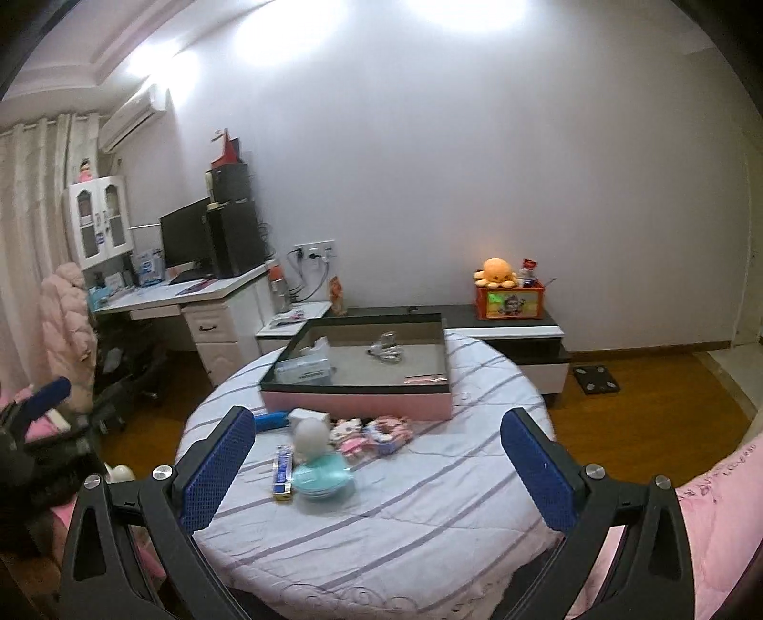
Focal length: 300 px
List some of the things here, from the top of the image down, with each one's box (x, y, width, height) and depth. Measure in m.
1. black computer monitor: [160, 197, 52, 86], 1.463 m
2. orange octopus plush: [474, 258, 46, 31], 1.239 m
3. large pink black box: [260, 314, 192, 107], 0.367 m
4. black bathroom scale: [572, 365, 48, 30], 1.325 m
5. blue cylindrical object: [254, 411, 35, 23], 0.389 m
6. white ball: [293, 418, 37, 43], 0.307 m

